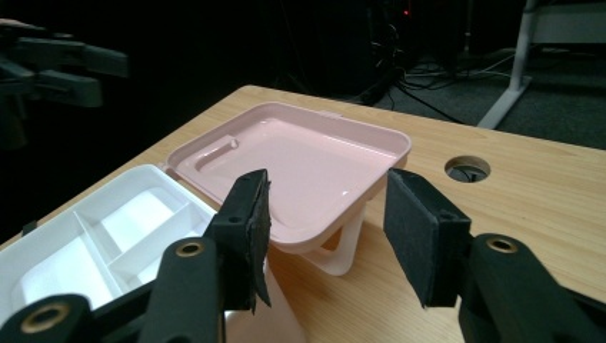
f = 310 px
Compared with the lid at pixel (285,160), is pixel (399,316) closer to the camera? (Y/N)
Y
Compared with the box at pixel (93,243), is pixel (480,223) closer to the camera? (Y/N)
N
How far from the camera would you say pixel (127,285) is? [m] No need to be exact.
0.23 m
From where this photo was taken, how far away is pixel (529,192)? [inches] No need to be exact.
13 in
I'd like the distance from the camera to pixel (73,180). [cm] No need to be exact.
98 cm
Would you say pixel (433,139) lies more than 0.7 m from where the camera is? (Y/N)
N
